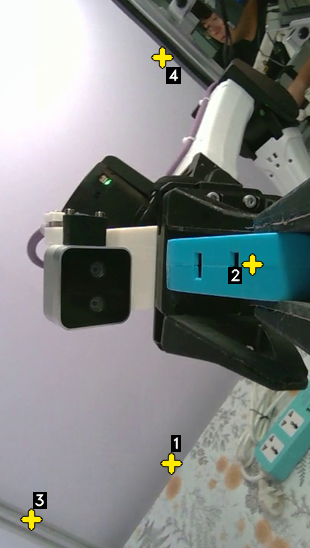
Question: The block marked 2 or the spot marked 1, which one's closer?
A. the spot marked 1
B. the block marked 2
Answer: B. the block marked 2

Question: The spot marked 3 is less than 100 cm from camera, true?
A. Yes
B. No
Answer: A. Yes

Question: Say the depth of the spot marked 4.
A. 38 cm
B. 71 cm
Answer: B. 71 cm

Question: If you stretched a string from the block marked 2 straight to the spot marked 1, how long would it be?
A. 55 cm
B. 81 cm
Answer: B. 81 cm

